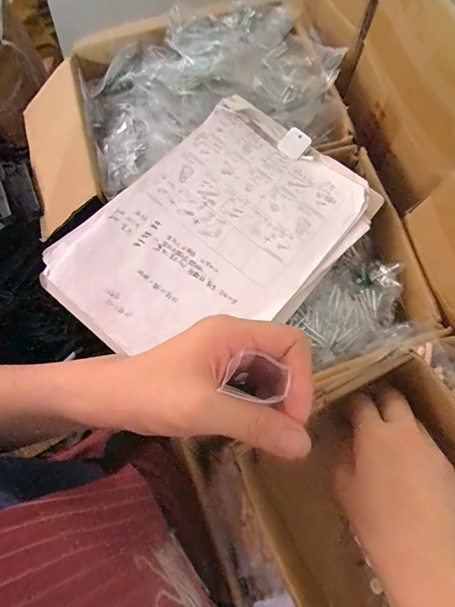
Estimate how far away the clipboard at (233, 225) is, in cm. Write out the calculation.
Edges: (106, 344), (328, 156)
True span ≈ 31.3 cm
Apparent span = √((328 − 106)² + (344 − 156)²) = 291 px
Focal length ≈ 360 px
Distance = focal length × true span ÷ apparent span = 360 × 31.3 ÷ 291 = 38.7 cm
